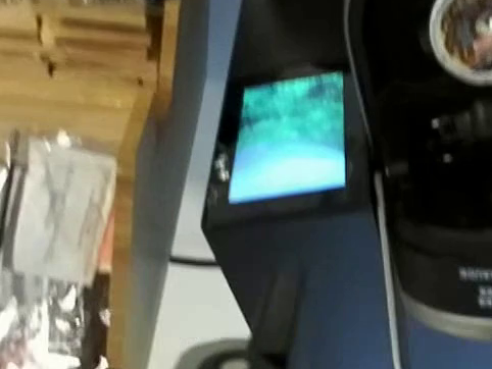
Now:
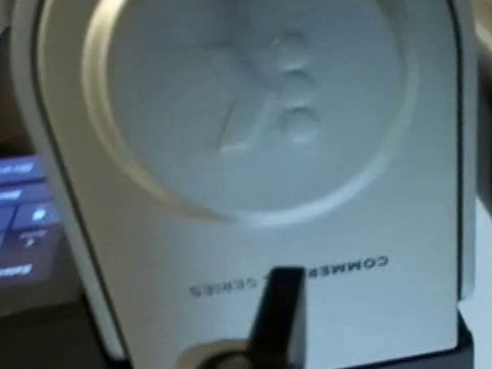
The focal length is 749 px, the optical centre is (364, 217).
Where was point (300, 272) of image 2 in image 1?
moved
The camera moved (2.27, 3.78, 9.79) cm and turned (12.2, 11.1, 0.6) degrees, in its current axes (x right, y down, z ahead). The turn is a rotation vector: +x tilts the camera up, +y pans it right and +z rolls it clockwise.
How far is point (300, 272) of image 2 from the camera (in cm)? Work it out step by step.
Same point in image 1: it moved, so can't triangulate
Depth by eye: about 15.2 cm
